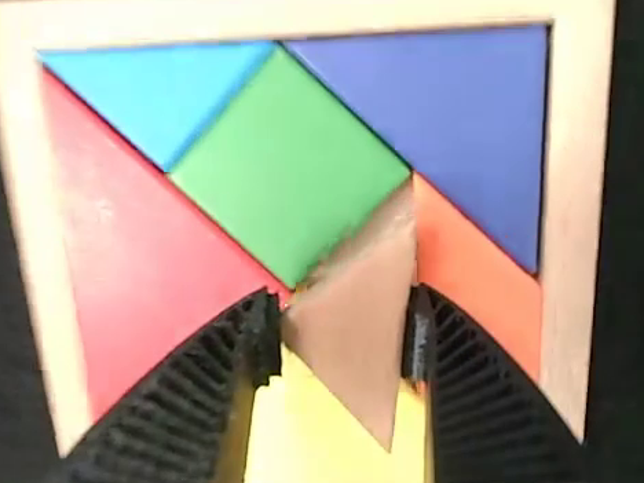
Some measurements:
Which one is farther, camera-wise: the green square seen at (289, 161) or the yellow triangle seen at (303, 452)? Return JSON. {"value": "yellow triangle"}
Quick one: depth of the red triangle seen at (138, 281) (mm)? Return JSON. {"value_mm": 143}
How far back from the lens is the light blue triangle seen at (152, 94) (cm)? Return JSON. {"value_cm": 13.0}
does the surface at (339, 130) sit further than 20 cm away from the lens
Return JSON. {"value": false}
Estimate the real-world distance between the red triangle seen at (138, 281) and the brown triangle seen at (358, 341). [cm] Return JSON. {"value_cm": 5.4}
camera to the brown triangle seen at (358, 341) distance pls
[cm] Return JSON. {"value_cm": 12.4}
